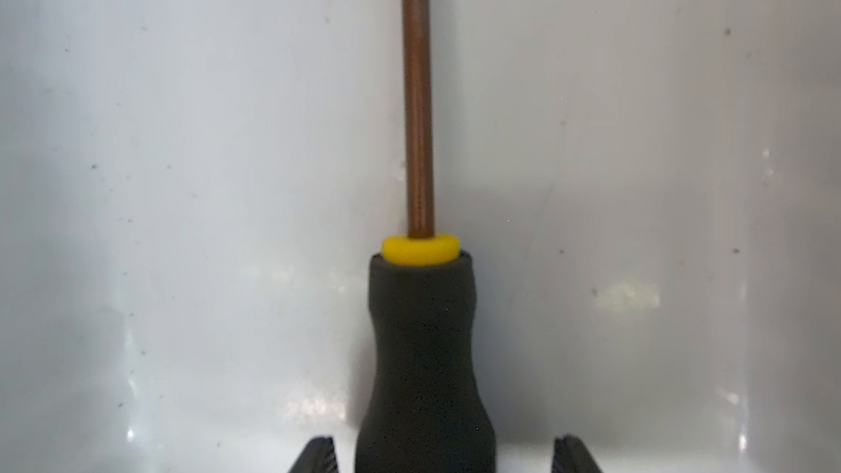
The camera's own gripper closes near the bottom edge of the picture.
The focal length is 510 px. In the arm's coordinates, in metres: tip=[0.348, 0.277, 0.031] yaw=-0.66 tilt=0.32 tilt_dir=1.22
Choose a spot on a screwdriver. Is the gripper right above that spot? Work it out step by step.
Screwdriver: at (428, 438)
Where the gripper would land: (449, 466)
Error right in the image ≈ -0.003 m
Error up in the image ≈ 0.012 m
Image right, in the arm's axes = (cos(yaw), sin(yaw)) = (cos(-0.66), sin(-0.66)) = (0.790, -0.613)
Image up, in the arm's axes = (-sin(yaw), cos(yaw)) = (0.613, 0.790)
Move = error right · image right + error up · image up = -0.003 · (0.790, -0.613) + 0.012 · (0.613, 0.790) = (0.005, 0.011) m
Goal = tip + move = (0.348, 0.277) + (0.005, 0.011) = (0.353, 0.288) m
Length of the move = √(0.005² + 0.011²) = 0.012 m
Lined up (within 0.02 m)? 0.012 < 0.02, so yes
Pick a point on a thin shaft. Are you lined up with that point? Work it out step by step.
Thin shaft: at (422, 144)
Where the gripper would land: (449, 466)
Error right in the image ≈ -0.006 m
Error up in the image ≈ 0.055 m
Image right, in the arm's axes = (cos(yaw), sin(yaw)) = (cos(-0.66), sin(-0.66)) = (0.790, -0.613)
Image up, in the arm's axes = (-sin(yaw), cos(yaw)) = (0.613, 0.790)
Move = error right · image right + error up · image up = -0.006 · (0.790, -0.613) + 0.055 · (0.613, 0.790) = (0.029, 0.047) m
Goal = tip + move = (0.348, 0.277) + (0.029, 0.047) = (0.377, 0.324) m
Length of the move = √(0.029² + 0.047²) = 0.055 m
Lined up (within 0.02 m)? 0.055 ≥ 0.02, so no
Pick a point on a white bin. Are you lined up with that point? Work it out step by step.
White bin: at (725, 315)
Where the gripper would land: (449, 466)
Error right in the image ≈ 0.053 m
Error up in the image ≈ 0.022 m
Image right, in the arm's axes = (cos(yaw), sin(yaw)) = (cos(-0.66), sin(-0.66)) = (0.790, -0.613)
Image up, in the arm's axes = (-sin(yaw), cos(yaw)) = (0.613, 0.790)
Move = error right · image right + error up · image up = 0.053 · (0.790, -0.613) + 0.022 · (0.613, 0.790) = (0.055, -0.015) m
Goal = tip + move = (0.348, 0.277) + (0.055, -0.015) = (0.403, 0.262) m
Length of the move = √(0.055² + (-0.015)²) = 0.057 m
Lined up (within 0.02 m)? 0.057 ≥ 0.02, so no
